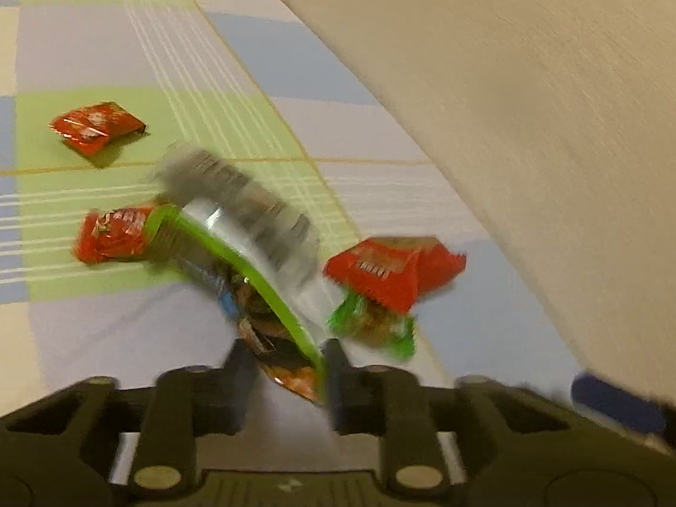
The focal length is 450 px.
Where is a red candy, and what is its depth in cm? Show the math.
Position in the image: (109, 236)
Endpoints: (111, 211), (116, 259)
Size in pixels = √((116 − 111)² + (259 − 211)²) = 48 px
True size ≈ 2.0 cm
Distance from the camera = focal length × true size ÷ size in pixels = 450 × 2.0 ÷ 48 = 18.8 cm
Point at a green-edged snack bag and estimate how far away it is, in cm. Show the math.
Position in the image: (358, 317)
Endpoints: (368, 345), (383, 306)
Size in pixels = √((383 − 368)² + (345 − 306)²) = 42 px
True size ≈ 1.9 cm
Distance from the camera = focal length × true size ÷ size in pixels = 450 × 1.9 ÷ 42 = 20.4 cm
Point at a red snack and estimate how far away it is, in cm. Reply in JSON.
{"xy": [85, 128], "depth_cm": 21.0}
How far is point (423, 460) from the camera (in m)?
0.06
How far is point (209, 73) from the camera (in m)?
0.31
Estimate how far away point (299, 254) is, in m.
0.20
